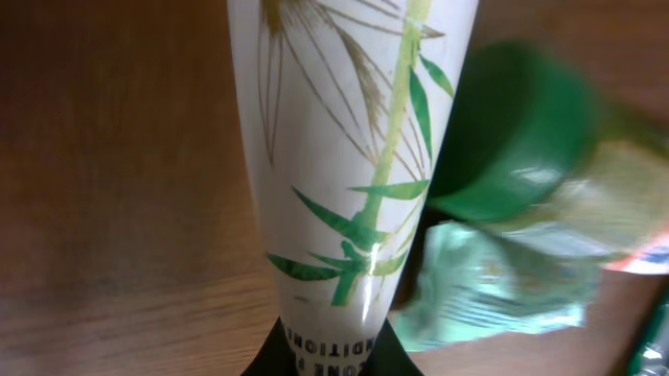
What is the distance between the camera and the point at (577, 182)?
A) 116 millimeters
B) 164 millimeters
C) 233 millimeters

A

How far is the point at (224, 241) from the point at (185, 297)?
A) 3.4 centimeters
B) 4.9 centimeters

A

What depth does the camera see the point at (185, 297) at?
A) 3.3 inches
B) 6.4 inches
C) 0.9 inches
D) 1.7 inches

B

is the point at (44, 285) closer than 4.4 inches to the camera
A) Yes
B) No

B

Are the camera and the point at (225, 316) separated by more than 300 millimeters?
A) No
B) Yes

A

